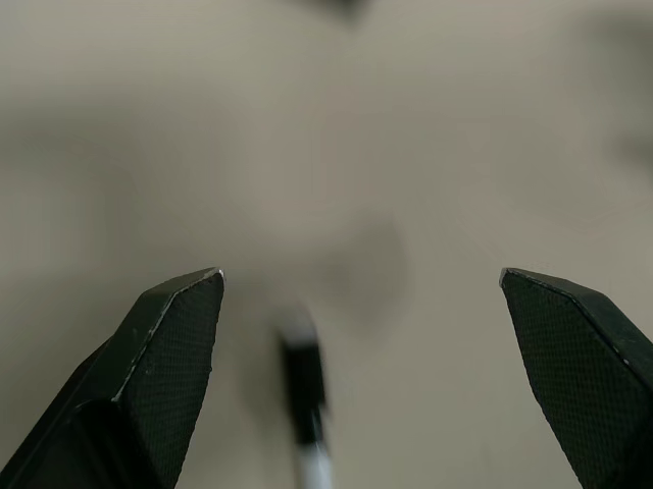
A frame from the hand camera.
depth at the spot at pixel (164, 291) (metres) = 0.076
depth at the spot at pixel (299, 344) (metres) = 0.138
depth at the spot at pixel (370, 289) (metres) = 0.150
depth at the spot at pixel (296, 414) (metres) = 0.130
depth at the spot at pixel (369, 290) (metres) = 0.150
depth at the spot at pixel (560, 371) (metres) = 0.076
